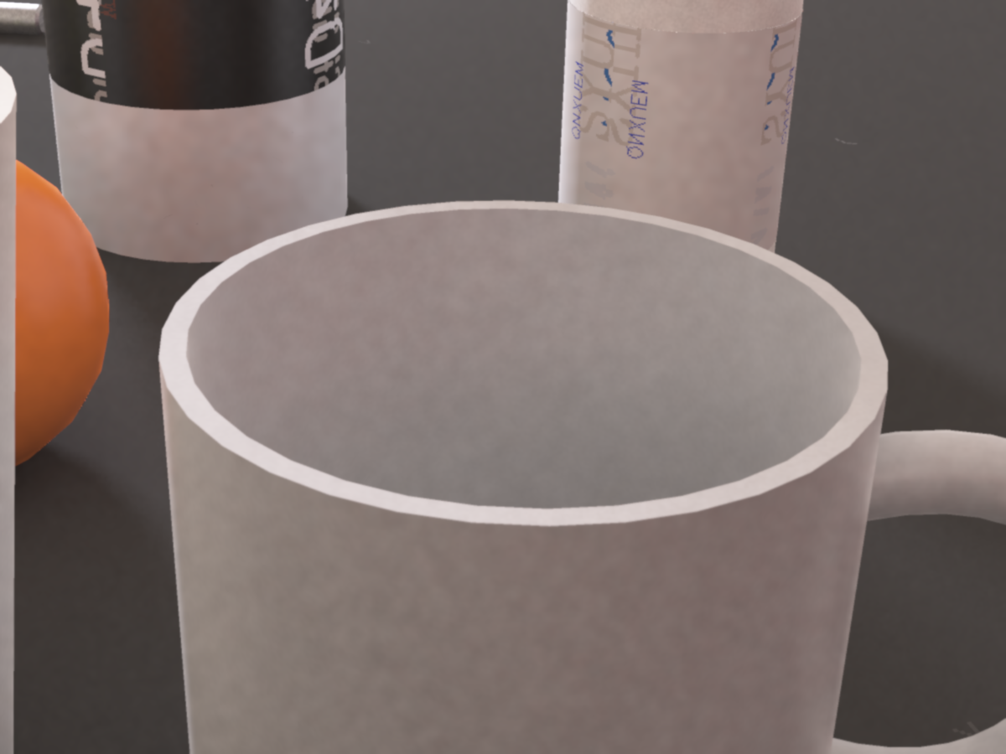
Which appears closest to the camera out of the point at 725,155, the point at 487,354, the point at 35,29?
the point at 487,354

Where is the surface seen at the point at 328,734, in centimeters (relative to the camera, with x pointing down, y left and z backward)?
(3.8, 1.9, -17.1)

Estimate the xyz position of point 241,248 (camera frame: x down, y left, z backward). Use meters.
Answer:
(-0.033, 0.066, -0.409)

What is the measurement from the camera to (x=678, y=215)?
369mm

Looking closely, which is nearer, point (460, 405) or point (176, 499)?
point (176, 499)

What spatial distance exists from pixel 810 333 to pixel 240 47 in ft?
0.721

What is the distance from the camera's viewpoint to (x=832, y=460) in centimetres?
16.6

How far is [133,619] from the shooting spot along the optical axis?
0.274 meters

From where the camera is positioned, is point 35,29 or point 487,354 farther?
point 35,29

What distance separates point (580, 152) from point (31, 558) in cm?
15.8

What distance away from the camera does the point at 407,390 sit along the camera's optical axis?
234 millimetres

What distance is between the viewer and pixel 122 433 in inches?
12.98

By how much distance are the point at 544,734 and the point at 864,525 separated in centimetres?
4.7

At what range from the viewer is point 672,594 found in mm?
159

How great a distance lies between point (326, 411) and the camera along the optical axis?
0.747 feet

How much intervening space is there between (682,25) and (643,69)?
13 millimetres

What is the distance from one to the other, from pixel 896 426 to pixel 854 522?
170 mm

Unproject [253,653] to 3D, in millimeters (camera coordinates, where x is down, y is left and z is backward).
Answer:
(30, 27, -174)

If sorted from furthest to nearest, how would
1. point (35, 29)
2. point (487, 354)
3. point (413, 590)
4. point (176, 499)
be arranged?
1. point (35, 29)
2. point (487, 354)
3. point (176, 499)
4. point (413, 590)

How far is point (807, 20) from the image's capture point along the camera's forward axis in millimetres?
633

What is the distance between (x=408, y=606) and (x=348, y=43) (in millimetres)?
453

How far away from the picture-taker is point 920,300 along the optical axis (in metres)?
0.399

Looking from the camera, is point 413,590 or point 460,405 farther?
point 460,405
